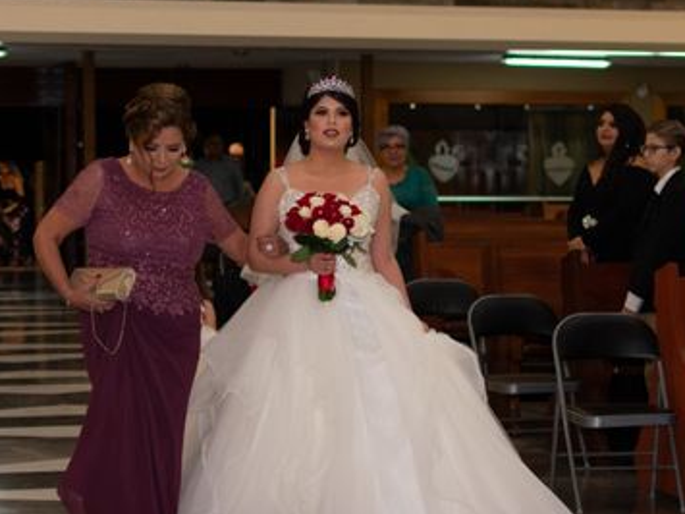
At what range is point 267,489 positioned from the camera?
239 inches

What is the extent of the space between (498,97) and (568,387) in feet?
52.4

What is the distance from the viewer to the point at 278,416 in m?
6.20

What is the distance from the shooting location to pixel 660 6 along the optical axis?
804 inches

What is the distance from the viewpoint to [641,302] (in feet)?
27.8

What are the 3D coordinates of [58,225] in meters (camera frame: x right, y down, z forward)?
(-0.92, -0.10, 6.20)

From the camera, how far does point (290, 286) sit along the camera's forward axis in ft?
21.3

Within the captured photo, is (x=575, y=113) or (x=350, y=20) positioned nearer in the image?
(x=350, y=20)

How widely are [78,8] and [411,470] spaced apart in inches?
540

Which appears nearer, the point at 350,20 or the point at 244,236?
the point at 244,236

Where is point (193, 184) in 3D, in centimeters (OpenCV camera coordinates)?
(-49, -24, 633)

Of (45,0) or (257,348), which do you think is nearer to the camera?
(257,348)

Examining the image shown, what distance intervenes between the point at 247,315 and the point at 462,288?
3.49 m

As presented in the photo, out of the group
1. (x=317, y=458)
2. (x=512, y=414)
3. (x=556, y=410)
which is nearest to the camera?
(x=317, y=458)

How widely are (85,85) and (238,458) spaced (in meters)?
15.6

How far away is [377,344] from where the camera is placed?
6.34m

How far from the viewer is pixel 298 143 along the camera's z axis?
23.6ft

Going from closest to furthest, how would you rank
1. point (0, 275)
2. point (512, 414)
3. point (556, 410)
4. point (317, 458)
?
point (317, 458) < point (556, 410) < point (512, 414) < point (0, 275)

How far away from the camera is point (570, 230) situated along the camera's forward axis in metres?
9.77

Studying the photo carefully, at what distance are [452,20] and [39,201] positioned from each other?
8279 mm

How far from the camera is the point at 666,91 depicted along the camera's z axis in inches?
951

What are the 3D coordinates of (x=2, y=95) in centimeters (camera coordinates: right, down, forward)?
(-423, -201, 2388)

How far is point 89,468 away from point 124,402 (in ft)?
0.77
